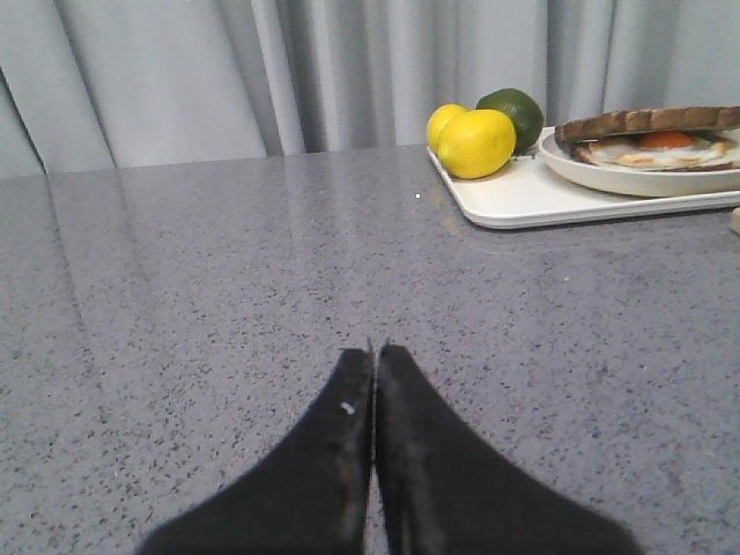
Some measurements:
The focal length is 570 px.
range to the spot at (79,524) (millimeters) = 211
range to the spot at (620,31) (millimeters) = 663
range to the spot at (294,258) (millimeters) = 414
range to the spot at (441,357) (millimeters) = 283
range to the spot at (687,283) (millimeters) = 330
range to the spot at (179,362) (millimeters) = 303
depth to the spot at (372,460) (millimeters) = 106
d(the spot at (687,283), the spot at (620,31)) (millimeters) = 443
